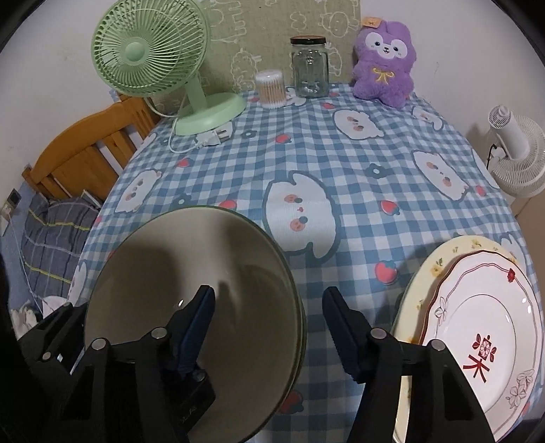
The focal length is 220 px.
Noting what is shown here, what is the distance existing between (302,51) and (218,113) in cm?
21.4

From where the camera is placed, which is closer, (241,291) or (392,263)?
(241,291)

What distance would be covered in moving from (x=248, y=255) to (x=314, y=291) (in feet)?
0.313

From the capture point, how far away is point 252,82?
0.466 metres

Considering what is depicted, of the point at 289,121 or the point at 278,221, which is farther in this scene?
the point at 289,121

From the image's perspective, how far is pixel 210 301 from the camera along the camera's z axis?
0.108 metres

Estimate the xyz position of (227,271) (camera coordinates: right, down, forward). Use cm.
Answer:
(-2.8, 3.1, 12.9)

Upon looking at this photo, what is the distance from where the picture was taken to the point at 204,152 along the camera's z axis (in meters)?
0.337

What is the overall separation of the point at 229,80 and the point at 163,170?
0.308 meters

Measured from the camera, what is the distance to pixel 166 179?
31.1cm

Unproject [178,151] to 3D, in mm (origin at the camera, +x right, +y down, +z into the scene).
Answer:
(-171, -132, 359)

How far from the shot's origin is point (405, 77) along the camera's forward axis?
315 millimetres

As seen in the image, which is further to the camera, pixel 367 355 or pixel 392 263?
pixel 392 263

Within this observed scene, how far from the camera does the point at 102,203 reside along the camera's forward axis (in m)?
0.733

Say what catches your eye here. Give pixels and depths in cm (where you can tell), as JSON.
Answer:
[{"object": "purple plush toy", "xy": [384, 61]}, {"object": "cream floral plate", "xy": [428, 261], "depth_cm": 13.7}, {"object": "glass jar", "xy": [309, 68]}, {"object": "cotton-swab tub", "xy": [270, 87], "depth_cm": 36.1}, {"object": "bowl", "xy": [200, 247], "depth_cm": 13.0}, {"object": "white plate", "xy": [481, 310]}]

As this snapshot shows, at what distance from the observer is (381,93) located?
0.358 metres

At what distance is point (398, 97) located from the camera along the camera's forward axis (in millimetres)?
349

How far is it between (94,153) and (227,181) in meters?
0.676
